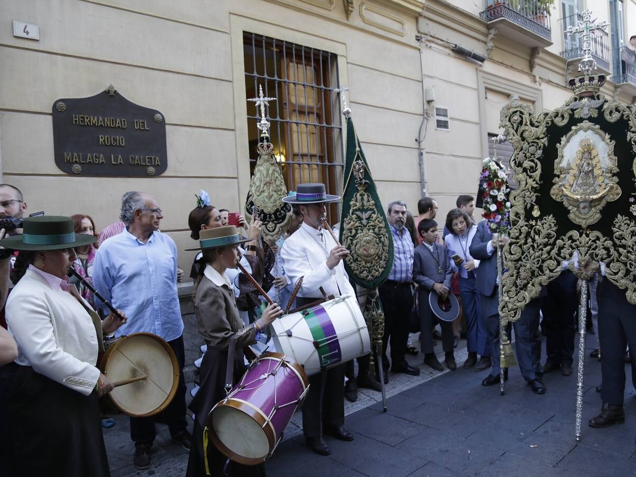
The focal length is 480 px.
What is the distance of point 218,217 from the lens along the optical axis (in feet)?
13.3

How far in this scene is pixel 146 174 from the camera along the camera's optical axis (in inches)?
204

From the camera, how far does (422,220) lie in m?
5.93

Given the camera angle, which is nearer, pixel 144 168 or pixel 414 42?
pixel 144 168

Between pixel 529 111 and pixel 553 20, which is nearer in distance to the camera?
pixel 529 111

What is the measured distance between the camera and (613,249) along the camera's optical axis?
3.54 m

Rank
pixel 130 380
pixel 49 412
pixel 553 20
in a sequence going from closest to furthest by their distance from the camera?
1. pixel 49 412
2. pixel 130 380
3. pixel 553 20

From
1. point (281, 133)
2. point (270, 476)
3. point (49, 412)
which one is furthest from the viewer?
point (281, 133)

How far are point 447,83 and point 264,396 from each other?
7863 mm

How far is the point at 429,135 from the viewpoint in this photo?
8670 mm

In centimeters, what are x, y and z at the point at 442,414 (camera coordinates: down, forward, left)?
(156, 427, -111)

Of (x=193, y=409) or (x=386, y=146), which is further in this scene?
(x=386, y=146)

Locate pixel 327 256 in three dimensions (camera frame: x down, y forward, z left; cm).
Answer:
(15, 400, -8)

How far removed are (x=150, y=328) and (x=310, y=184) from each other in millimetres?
1691

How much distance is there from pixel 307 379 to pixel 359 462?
1015 mm

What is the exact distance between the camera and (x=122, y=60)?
5.08 m

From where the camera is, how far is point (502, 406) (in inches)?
173

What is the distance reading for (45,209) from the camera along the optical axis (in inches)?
180

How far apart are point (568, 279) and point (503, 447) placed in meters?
2.53

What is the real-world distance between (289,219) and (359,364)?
1696 millimetres

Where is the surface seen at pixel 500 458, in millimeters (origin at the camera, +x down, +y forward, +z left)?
(1569, 3436, -1301)

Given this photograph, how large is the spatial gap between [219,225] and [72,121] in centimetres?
200

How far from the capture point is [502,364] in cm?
404
